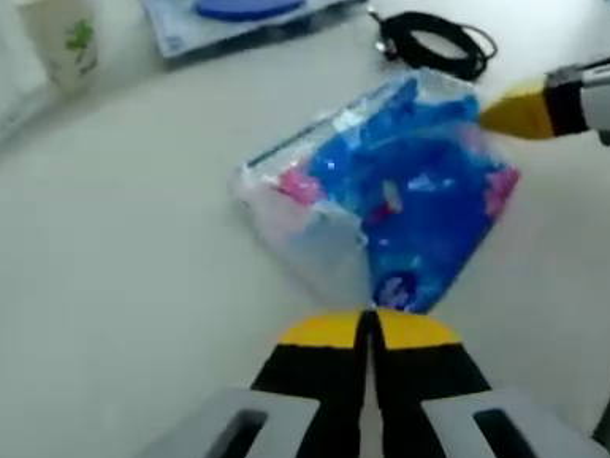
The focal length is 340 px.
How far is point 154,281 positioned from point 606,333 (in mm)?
244

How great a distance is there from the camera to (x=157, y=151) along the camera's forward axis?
6.69 inches

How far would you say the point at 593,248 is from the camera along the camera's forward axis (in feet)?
0.534

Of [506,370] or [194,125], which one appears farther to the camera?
[194,125]

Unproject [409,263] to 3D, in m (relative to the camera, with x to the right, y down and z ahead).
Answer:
(0.044, 0.016, 0.140)

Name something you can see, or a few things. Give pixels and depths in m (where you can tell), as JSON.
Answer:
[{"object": "blue plastic packet", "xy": [382, 192], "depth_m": 0.150}, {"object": "white round bench", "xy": [84, 271]}]

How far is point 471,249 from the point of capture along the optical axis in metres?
0.153

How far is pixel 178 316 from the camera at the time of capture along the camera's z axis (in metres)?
0.134

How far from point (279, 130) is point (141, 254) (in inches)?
3.95

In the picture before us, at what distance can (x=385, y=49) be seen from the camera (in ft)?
0.711

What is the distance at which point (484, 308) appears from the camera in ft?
0.472

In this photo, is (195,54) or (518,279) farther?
(195,54)

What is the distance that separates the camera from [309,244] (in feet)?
0.493

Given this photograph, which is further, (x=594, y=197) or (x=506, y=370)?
(x=594, y=197)

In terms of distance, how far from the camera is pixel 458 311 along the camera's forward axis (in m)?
0.143

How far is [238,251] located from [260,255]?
1.0cm

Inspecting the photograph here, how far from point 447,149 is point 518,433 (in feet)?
0.459

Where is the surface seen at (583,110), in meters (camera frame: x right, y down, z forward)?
(0.119, -0.047, 0.101)
